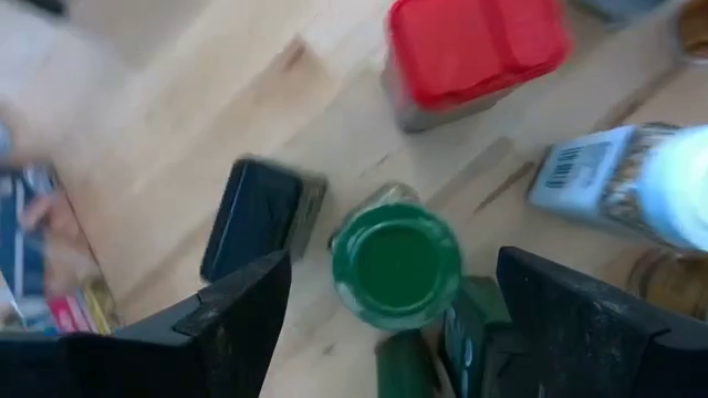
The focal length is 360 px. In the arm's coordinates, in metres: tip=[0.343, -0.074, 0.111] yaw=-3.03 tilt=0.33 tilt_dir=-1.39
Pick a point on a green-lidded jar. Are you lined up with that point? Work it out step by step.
Green-lidded jar: pixel (397, 263)
Spot straight below the gripper: (387, 256)
Error right in the image ≈ 0.004 m
Error up in the image ≈ -0.002 m
Image right, in the arm's axes = (cos(yaw), sin(yaw)) = (cos(-3.03), sin(-3.03)) = (-0.994, -0.111)
Image up, in the arm's axes = (-sin(yaw), cos(yaw)) = (0.111, -0.994)
Move = error right × image right + error up × image up = 0.004 × (-0.994, -0.111) + (-0.002) × (0.111, -0.994) = (-0.004, 0.002) m
New position = tip + move = (0.343, -0.074) + (-0.004, 0.002) = (0.339, -0.072) m
Distance to move = √((-0.004)² + 0.002²) = 0.004 m
Lined up (within 0.02 m)? 0.004 < 0.02, so yes
